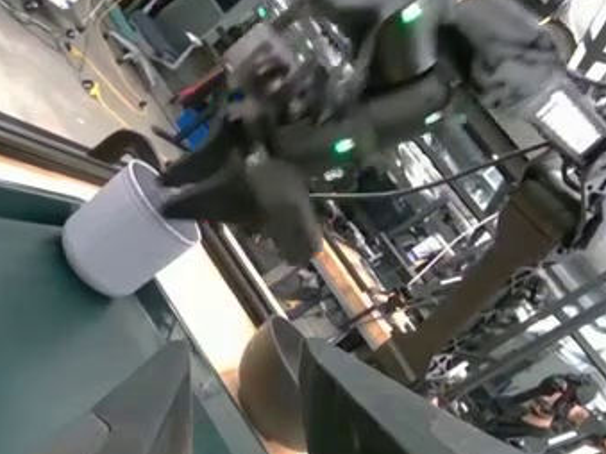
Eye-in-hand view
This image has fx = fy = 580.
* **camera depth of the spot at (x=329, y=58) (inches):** 14.6
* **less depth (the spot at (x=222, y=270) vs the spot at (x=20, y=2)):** spot at (x=222, y=270)
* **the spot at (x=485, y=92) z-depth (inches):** 15.6
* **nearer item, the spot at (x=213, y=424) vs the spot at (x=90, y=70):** spot at (x=213, y=424)
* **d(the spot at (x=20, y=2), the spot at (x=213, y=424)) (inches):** 151.1
